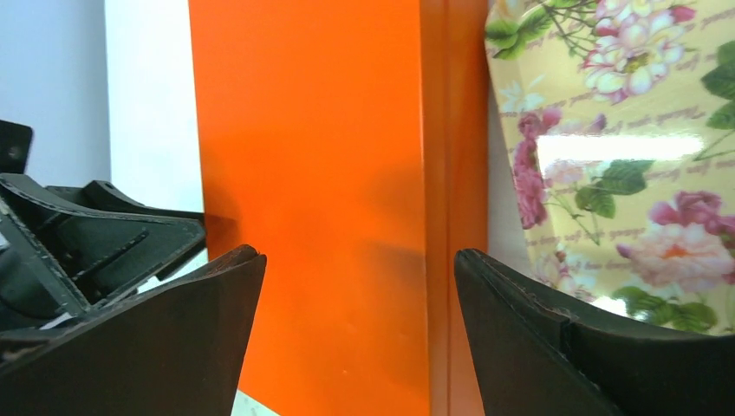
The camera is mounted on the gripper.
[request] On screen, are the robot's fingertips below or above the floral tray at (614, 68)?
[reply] below
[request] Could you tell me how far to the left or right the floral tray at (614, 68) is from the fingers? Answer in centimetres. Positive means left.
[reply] -11.9
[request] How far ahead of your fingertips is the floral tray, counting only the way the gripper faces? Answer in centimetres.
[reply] 7.9
